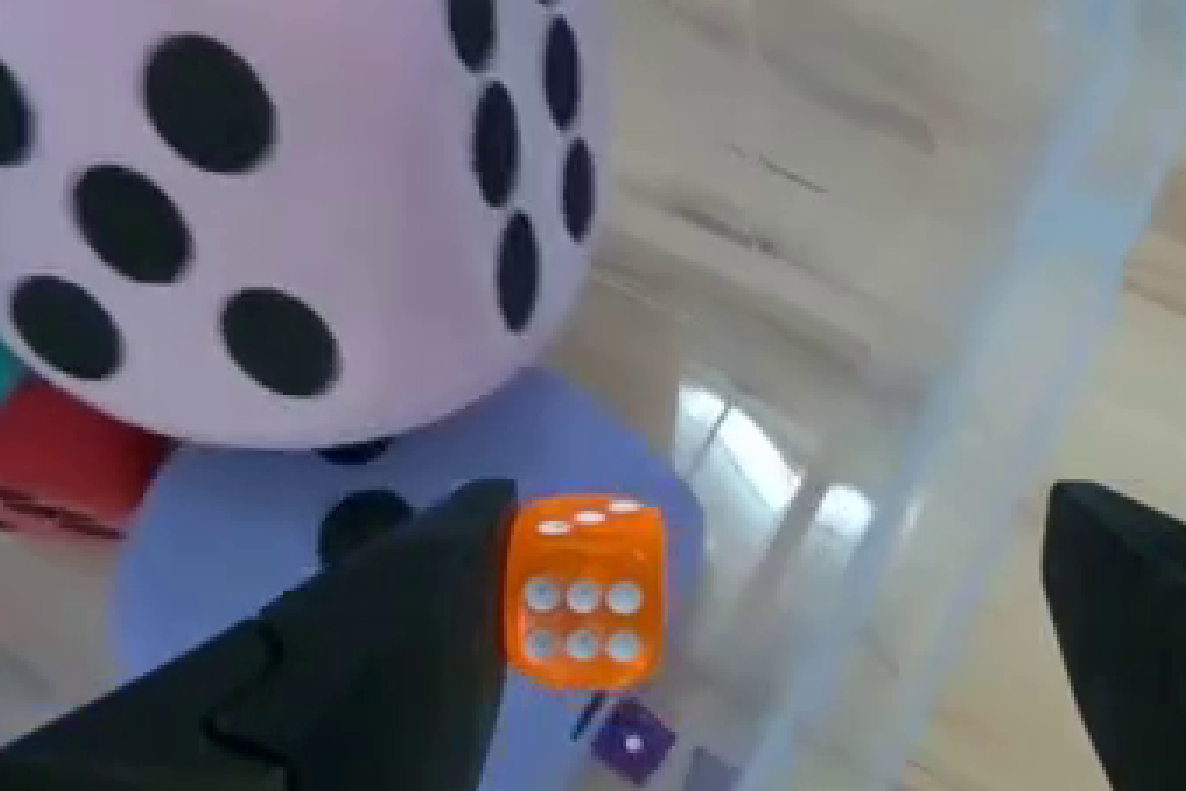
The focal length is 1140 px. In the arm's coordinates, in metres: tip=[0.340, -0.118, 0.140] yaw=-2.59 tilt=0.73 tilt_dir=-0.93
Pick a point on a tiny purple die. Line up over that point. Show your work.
Tiny purple die: pixel (631, 740)
Going straight down, the gripper lands at: (778, 662)
Gap right in the picture ≈ -0.032 m
Gap up in the picture ≈ -0.016 m
Picture right, in the arm's axes = (cos(yaw), sin(yaw)) = (cos(-2.59), sin(-2.59)) = (-0.852, -0.524)
Picture up, in the arm's axes = (-sin(yaw), cos(yaw)) = (0.524, -0.852)
Move = gap right * picture right + gap up * picture up = -0.032 * (-0.852, -0.524) + (-0.016) * (0.524, -0.852) = (0.019, 0.030) m
Target = tip + move = (0.340, -0.118) + (0.019, 0.030) = (0.359, -0.088) m
Distance to move = sqrt(0.019^2 + 0.030^2) = 0.036 m
Lined up before moving (within 0.02 m)? 0.036 >= 0.02, so no
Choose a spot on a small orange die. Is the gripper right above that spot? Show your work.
Small orange die: pixel (589, 586)
Going straight down, the gripper lands at: (778, 662)
Gap right in the picture ≈ -0.017 m
Gap up in the picture ≈ -0.007 m (measured parallel to the ground, though from here the point appears above the landing spot)
Picture right, in the arm's axes = (cos(yaw), sin(yaw)) = (cos(-2.59), sin(-2.59)) = (-0.852, -0.524)
Picture up, in the arm's axes = (-sin(yaw), cos(yaw)) = (0.524, -0.852)
Move = gap right * picture right + gap up * picture up = -0.017 * (-0.852, -0.524) + (-0.007) * (0.524, -0.852) = (0.011, 0.015) m
Target = tip + move = (0.340, -0.118) + (0.011, 0.015) = (0.351, -0.103) m
Distance to move = sqrt(0.011^2 + 0.015^2) = 0.019 m
Lined up (within 0.02 m)? 0.019 < 0.02, so yes
